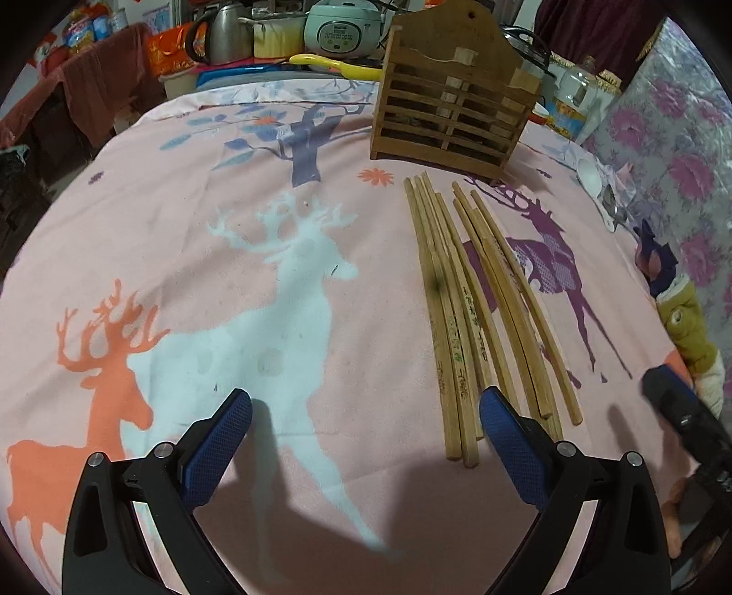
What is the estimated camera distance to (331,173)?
21.3 cm

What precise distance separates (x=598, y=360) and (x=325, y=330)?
207mm

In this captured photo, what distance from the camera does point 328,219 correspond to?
7.20 inches

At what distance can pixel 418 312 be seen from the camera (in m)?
0.16

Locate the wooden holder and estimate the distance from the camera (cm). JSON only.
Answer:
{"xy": [451, 87], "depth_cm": 18.0}

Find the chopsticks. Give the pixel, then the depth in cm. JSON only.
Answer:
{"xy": [476, 298], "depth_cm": 16.9}

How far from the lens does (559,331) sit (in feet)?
0.56

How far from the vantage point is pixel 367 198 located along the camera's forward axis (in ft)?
0.66

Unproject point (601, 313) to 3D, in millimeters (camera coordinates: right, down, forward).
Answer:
(212, 1, 190)

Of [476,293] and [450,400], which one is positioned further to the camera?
[476,293]

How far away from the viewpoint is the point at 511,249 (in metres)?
0.21

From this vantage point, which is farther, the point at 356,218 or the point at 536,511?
the point at 356,218

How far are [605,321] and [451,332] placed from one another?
17.1 centimetres

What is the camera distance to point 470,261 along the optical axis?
19.0cm

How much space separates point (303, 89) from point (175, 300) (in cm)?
40.7

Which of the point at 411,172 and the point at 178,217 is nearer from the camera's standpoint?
the point at 178,217

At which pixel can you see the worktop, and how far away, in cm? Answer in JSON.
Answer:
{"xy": [183, 238], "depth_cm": 15.5}

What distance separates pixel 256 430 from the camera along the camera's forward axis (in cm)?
11.0

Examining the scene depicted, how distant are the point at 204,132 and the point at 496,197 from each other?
13.24 inches

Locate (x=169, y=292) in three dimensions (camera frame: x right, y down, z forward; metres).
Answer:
(-0.114, -0.011, 0.134)
